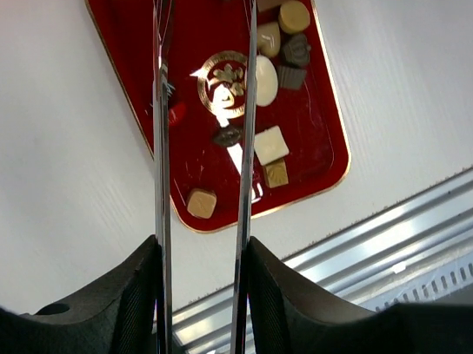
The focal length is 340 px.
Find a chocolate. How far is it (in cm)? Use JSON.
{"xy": [290, 76], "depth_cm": 28.4}
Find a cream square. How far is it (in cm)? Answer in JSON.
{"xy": [271, 147], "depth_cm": 30.0}
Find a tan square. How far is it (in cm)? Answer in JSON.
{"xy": [202, 201], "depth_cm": 31.9}
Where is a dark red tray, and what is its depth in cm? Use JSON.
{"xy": [209, 23], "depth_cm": 28.2}
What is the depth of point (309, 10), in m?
0.270
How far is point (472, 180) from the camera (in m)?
0.341
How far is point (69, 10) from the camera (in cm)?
27.6
